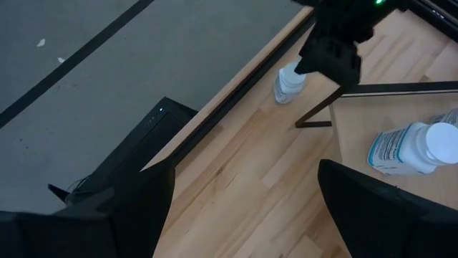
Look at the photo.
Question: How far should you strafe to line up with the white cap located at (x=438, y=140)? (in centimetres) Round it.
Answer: right by 18

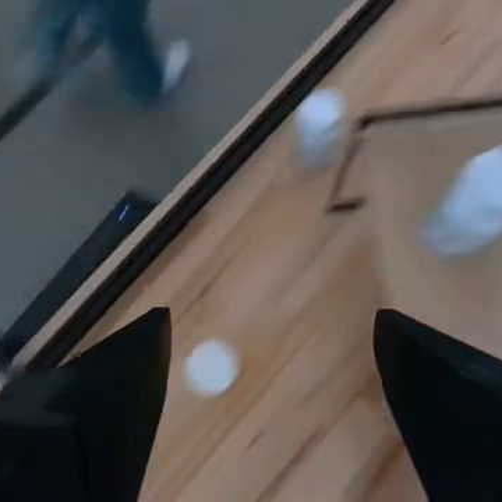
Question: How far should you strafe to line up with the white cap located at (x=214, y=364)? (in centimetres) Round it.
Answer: left by 3

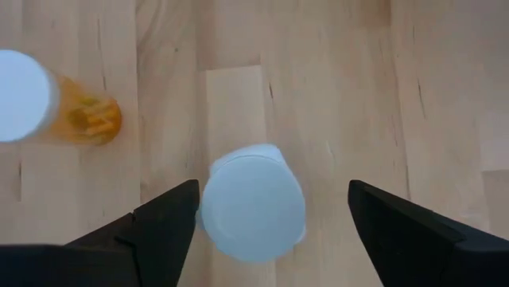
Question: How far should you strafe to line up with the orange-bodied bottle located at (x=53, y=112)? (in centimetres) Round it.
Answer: left by 11

